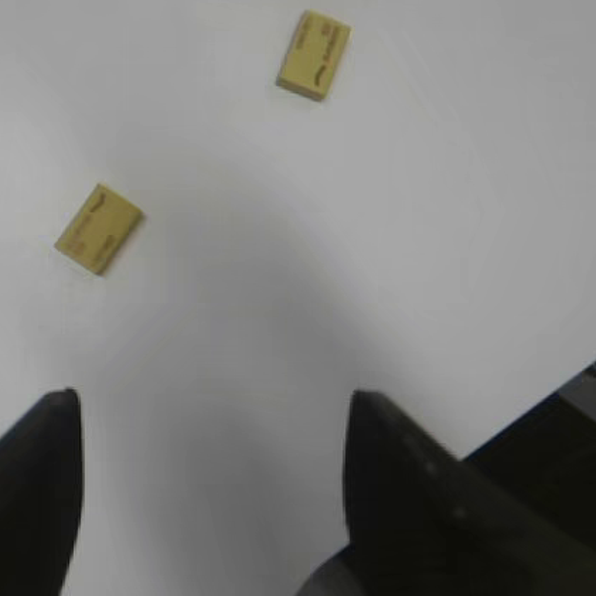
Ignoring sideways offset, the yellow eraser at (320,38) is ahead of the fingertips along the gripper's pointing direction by 21.7 cm.
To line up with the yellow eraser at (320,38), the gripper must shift right.
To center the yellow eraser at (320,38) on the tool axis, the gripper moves 5.0 cm to the right and 5.0 cm up.
